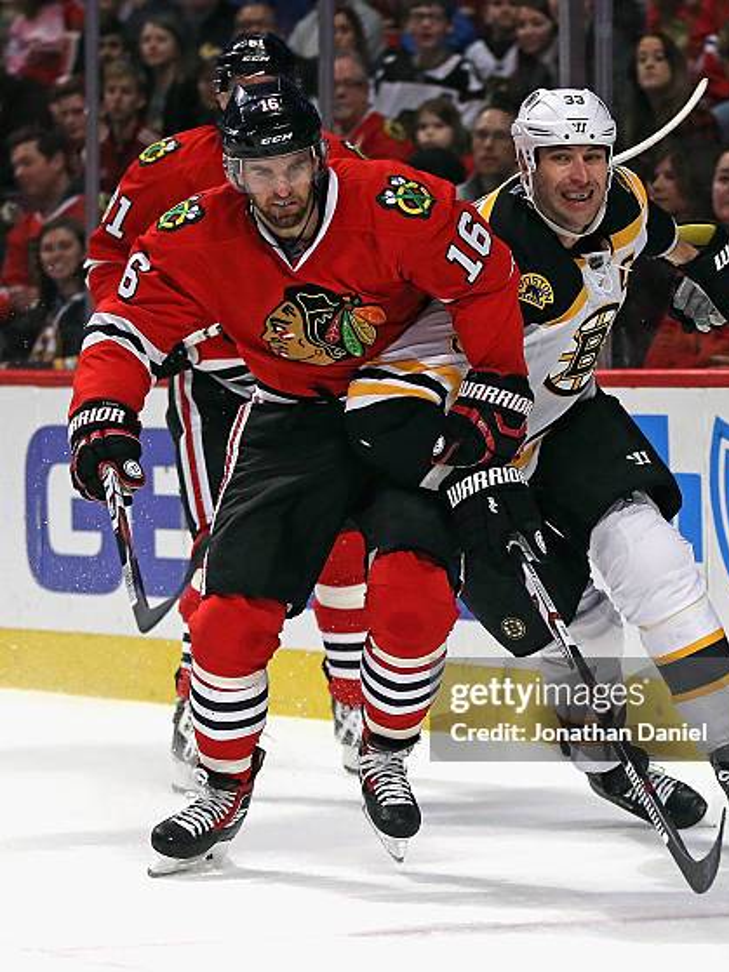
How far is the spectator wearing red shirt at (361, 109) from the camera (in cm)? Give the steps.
Opposite edges: (339, 53), (404, 162)
Real span ≈ 32.3 cm
Apparent span = sqrt((404 - 339)^2 + (162 - 53)^2) = 127 px
Focal length ≈ 5030 px
Distance from the camera = focal length * real span / apparent span = 5030 * 32.3 / 127 = 1279.3 cm
